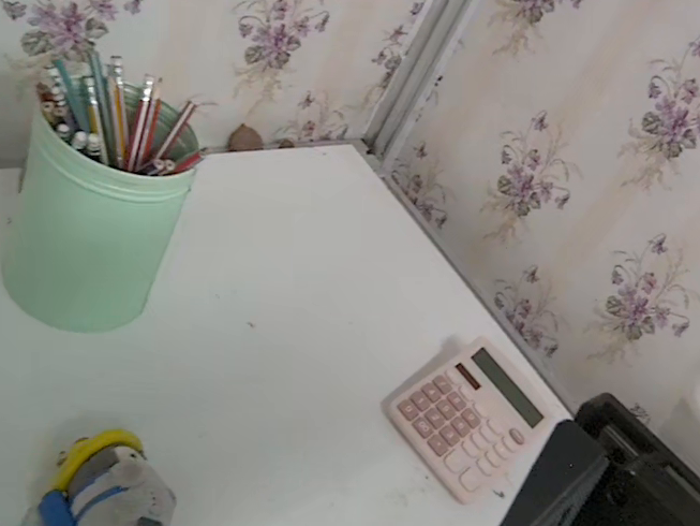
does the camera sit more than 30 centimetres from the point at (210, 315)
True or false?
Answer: true
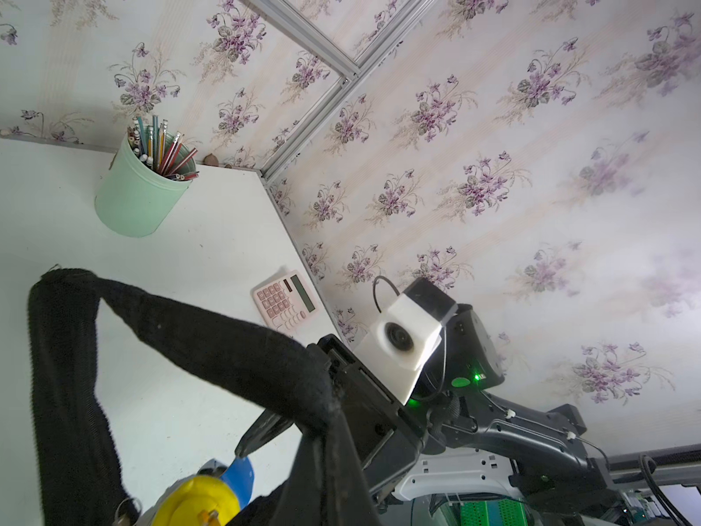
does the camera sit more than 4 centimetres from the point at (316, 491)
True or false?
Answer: true
